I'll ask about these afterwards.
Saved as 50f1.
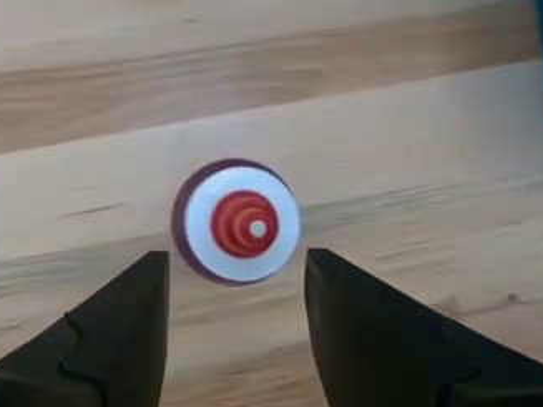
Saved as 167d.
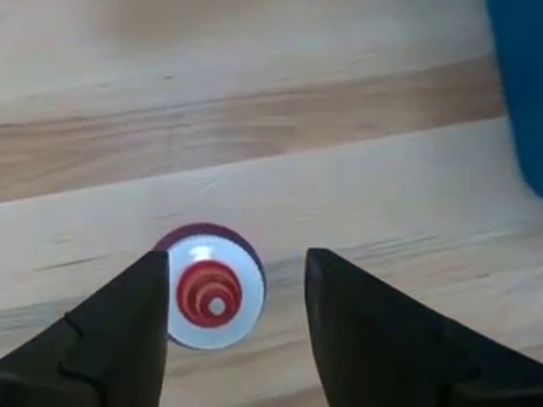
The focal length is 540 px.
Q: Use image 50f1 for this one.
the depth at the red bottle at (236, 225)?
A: Approx. 0.121 metres
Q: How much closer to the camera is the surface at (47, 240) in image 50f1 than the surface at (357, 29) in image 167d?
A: 0.032 metres
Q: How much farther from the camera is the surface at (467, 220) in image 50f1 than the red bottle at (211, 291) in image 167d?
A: 0.112 metres
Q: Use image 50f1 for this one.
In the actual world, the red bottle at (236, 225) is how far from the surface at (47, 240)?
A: Approx. 0.122 metres
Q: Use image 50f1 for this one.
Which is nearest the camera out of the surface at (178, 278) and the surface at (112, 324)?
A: The surface at (112, 324)
